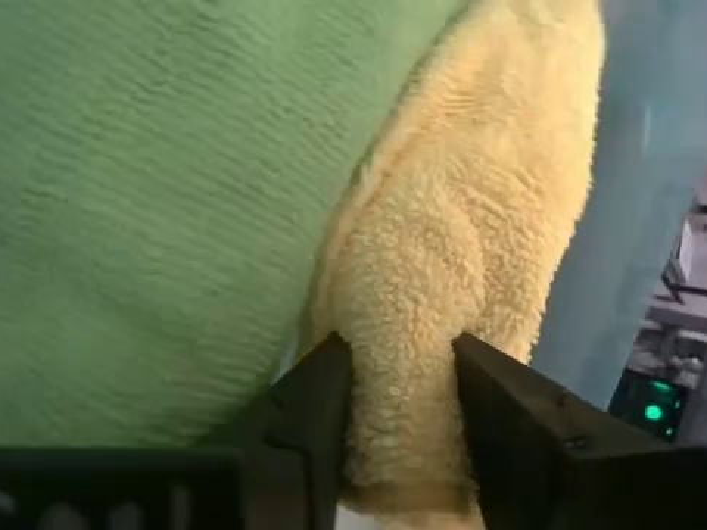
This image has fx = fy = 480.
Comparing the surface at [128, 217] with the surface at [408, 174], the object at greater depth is the surface at [408, 174].
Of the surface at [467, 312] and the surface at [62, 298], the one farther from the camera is the surface at [467, 312].
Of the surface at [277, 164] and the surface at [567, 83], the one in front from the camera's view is the surface at [277, 164].
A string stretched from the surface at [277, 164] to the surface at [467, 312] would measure 48 millimetres.
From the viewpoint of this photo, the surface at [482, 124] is 104 millimetres away.
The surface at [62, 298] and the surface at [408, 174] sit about 65 millimetres from each other.
